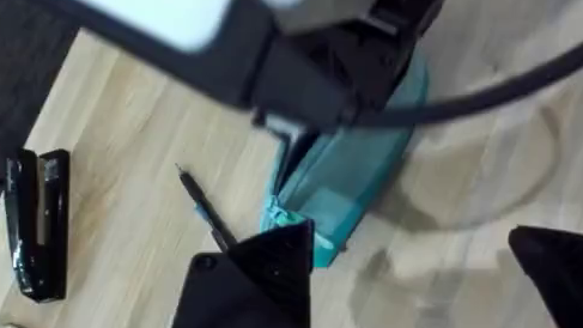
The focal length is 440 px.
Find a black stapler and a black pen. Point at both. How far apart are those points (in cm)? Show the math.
Black stapler: at (36, 223), depth ≈ 49.9 cm
Black pen: at (204, 205), depth ≈ 46.3 cm
Gap in the image plane ≈ 20.2 cm
Depth gap = 49.9 − 46.3 = 3.6 cm
Distance = √(gap in the image plane² + depth gap²) = √(20.2² + 3.6²) = 20.5 cm
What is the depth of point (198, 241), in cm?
46.2
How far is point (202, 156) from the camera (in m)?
0.48
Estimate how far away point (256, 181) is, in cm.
45.4
